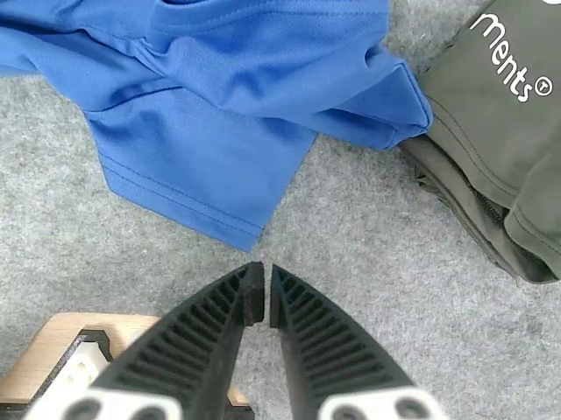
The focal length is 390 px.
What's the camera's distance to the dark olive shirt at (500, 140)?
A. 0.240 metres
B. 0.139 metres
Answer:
A
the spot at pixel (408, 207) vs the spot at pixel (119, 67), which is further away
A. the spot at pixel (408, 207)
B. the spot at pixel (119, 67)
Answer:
A
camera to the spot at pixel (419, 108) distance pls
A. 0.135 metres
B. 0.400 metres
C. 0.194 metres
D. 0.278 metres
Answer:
C
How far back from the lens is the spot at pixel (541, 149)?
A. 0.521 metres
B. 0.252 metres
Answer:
B
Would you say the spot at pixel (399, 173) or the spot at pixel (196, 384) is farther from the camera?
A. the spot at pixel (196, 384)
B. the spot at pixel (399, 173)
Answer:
B
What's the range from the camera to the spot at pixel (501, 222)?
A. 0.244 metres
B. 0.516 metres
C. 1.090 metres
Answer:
A
